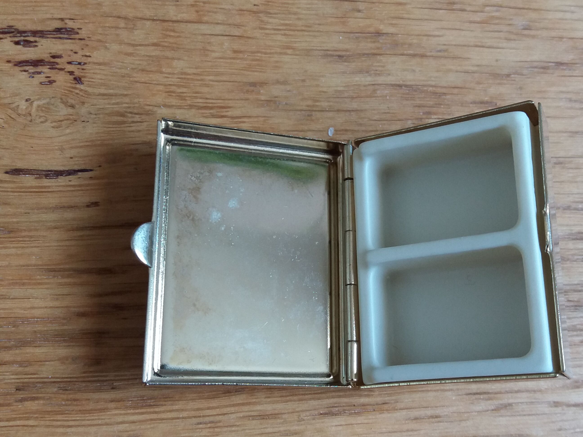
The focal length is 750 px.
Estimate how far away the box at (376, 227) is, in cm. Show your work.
Opposite edges: (131, 249), (552, 230)
Real span ≈ 8.0 cm
Span in pixels = √((552 - 131)² + (249 - 230)²) = 421 px
Depth = focal length · real span / span in pixels = 750 · 8.0 / 421 = 14.3 cm
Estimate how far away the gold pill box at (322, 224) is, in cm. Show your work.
Opposite edges: (136, 256), (553, 235)
Real span ≈ 7.9 cm
Span in pixels = √((553 - 136)² + (256 - 235)²) = 418 px
Depth = focal length · real span / span in pixels = 750 · 7.9 / 418 = 14.2 cm
